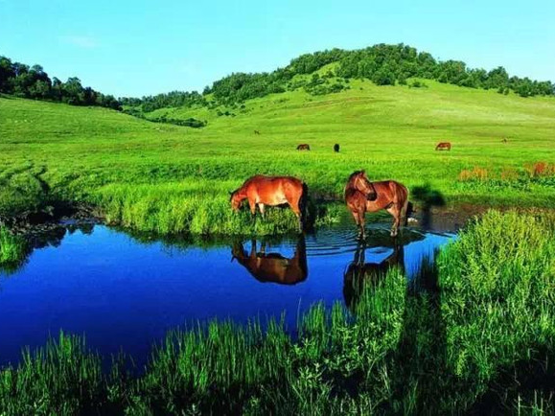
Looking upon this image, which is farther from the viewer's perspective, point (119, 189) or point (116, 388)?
point (119, 189)

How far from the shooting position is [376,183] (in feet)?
50.9

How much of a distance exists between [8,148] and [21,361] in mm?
42359

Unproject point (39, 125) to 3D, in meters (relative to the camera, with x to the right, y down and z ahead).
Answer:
(-29.77, -10.38, 62.55)

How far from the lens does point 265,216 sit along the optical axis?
1692 centimetres

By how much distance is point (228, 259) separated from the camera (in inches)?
532

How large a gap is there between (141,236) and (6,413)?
1122 centimetres

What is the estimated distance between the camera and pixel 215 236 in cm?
1585

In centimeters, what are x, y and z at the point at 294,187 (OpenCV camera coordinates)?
(55, -66, 1599)

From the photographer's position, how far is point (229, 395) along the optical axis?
620 centimetres

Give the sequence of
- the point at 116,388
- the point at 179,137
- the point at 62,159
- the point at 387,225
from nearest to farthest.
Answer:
the point at 116,388, the point at 387,225, the point at 62,159, the point at 179,137

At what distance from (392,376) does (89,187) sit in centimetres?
2121

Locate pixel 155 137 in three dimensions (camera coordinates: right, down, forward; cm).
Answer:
(-1471, -851, 6043)

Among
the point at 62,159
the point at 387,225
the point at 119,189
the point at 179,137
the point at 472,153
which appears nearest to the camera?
the point at 387,225

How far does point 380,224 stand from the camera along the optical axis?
17.4m

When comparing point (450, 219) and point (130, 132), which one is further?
point (130, 132)

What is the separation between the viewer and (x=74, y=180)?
26163 mm

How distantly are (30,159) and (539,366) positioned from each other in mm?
36303

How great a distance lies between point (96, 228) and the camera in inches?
697

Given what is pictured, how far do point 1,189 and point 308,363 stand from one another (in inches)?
691

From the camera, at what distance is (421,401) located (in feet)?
19.1

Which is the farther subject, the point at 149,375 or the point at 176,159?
the point at 176,159

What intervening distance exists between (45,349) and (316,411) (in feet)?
16.3
